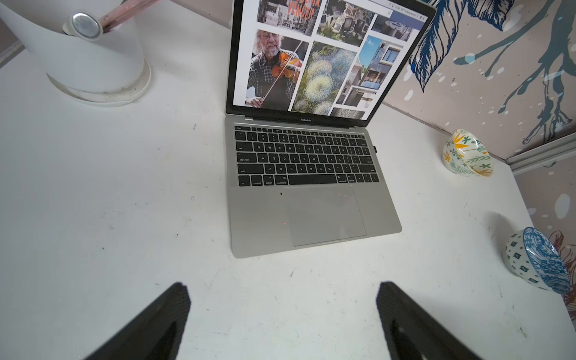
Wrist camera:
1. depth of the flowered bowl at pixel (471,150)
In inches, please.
roughly 19.8 in
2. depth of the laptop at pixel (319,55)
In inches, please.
roughly 12.2 in
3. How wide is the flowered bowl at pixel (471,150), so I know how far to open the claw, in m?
roughly 0.115 m
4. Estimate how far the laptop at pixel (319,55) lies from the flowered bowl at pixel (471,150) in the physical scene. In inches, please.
roughly 18.5 in
